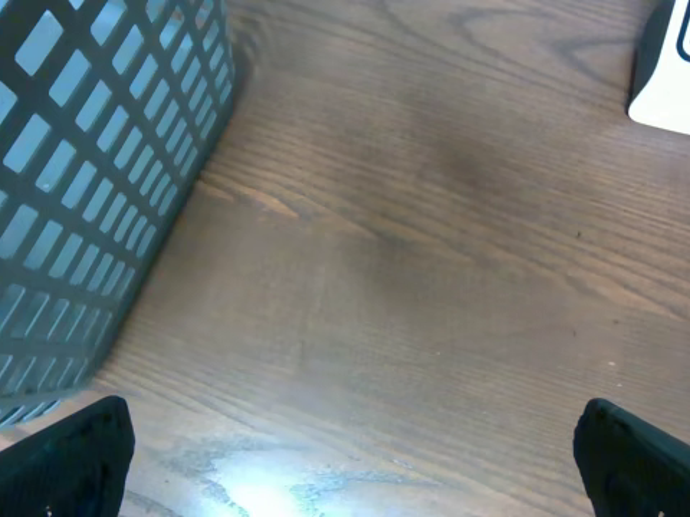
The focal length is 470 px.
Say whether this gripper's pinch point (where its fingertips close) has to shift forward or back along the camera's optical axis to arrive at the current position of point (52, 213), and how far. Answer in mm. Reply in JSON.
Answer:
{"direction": "forward", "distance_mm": 143}

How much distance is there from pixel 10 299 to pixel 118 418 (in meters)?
0.181

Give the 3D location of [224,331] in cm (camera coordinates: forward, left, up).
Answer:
(39.6, 10.1, -6.1)

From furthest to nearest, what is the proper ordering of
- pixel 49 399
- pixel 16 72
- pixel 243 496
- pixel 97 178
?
pixel 243 496 → pixel 49 399 → pixel 97 178 → pixel 16 72

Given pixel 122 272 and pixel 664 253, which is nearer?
pixel 122 272

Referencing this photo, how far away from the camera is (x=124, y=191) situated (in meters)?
0.298

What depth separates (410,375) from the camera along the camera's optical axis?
38.6cm

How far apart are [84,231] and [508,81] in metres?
0.399

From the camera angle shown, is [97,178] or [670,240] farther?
[670,240]

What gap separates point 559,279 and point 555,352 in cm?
6.4

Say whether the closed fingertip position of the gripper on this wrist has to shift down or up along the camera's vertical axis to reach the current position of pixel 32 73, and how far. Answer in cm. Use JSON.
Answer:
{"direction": "up", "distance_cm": 10.9}

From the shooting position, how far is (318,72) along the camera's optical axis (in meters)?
0.463

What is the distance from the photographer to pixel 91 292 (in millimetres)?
310

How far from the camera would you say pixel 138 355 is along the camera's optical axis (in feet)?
1.285

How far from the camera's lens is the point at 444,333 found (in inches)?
15.52

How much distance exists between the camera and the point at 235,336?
0.395m

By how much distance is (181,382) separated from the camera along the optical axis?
38.6 centimetres

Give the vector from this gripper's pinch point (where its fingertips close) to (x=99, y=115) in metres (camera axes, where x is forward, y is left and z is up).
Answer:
(0.149, 0.128, 0.109)

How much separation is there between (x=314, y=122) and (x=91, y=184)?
23.6 cm

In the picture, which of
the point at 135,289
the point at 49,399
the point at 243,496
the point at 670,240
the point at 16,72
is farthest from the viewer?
the point at 670,240

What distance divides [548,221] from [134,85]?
0.347 meters

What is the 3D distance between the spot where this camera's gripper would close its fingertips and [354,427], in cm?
29.8

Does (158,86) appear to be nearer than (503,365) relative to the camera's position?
Yes

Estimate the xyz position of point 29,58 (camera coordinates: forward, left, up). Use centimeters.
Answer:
(18.5, 12.5, 7.9)

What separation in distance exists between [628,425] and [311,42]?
47.2 cm

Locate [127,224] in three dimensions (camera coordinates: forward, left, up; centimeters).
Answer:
(32.1, 14.9, 2.3)

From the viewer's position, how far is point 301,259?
16.23 inches
